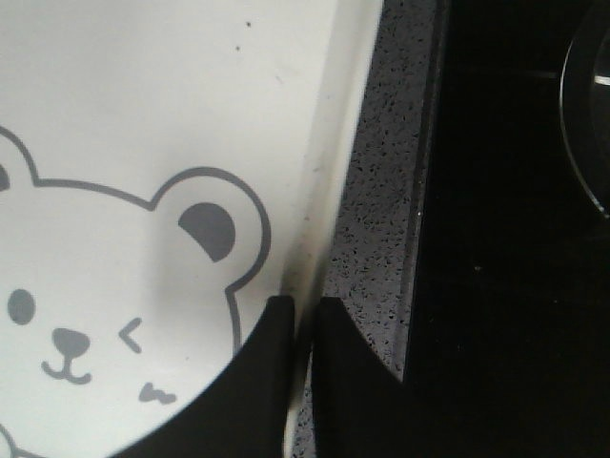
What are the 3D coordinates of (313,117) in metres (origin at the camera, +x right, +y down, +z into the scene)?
(0.002, -0.026, 0.130)

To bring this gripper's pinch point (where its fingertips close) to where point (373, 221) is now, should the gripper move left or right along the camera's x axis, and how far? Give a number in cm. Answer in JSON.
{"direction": "right", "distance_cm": 3.2}

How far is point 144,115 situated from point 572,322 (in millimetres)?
192

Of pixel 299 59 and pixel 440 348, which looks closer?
pixel 299 59

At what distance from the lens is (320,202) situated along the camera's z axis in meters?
0.130

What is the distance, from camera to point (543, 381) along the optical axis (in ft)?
0.687

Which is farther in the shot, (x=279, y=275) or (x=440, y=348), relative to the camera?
(x=440, y=348)

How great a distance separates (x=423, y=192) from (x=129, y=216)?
138mm

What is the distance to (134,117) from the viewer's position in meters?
0.134

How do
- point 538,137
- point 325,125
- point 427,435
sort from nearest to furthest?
point 427,435 → point 325,125 → point 538,137

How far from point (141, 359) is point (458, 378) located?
0.479ft

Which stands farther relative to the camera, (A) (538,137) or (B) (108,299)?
(A) (538,137)

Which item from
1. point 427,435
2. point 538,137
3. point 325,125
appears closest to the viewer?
point 427,435

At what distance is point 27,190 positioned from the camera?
0.139 meters

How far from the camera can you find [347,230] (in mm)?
231

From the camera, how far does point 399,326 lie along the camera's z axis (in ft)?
0.741

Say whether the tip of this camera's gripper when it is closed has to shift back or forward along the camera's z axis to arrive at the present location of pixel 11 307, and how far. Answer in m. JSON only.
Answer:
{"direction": "forward", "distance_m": 0.021}

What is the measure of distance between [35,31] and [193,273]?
8.3 cm

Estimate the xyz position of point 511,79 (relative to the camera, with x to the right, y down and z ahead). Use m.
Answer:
(0.093, -0.060, 0.217)

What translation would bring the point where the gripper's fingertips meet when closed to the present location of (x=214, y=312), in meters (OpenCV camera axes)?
(-0.026, -0.001, 0.013)

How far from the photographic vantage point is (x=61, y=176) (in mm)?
138

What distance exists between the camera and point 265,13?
0.130m

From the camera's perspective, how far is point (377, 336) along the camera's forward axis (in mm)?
227

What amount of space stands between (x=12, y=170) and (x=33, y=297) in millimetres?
38

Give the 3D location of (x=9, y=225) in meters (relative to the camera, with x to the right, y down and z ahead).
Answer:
(-0.088, 0.004, 0.141)

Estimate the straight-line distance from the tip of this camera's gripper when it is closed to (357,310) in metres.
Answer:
0.114

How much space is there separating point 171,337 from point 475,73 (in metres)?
0.175
